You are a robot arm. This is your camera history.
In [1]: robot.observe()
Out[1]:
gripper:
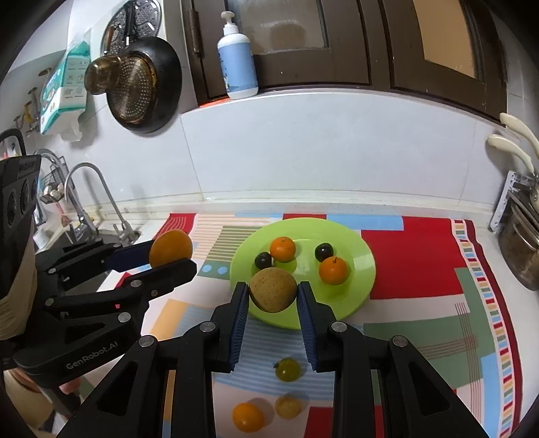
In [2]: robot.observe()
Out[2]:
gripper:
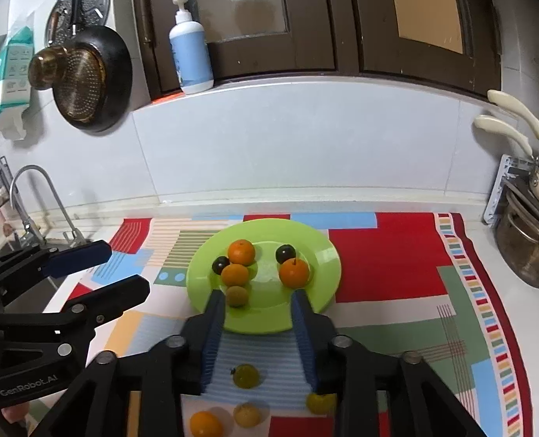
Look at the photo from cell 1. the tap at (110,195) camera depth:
39.0 centimeters.
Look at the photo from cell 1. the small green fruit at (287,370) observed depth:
18.1 centimeters.
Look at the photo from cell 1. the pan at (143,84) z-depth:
25.7 centimeters.
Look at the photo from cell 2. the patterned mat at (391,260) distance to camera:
33.6 centimeters.
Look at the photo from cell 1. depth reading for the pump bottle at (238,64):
26.7 centimeters.
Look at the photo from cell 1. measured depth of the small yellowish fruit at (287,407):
14.7 centimeters.
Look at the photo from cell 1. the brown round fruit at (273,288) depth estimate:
10.7 centimeters.
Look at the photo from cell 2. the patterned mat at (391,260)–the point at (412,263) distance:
3.5 centimeters.
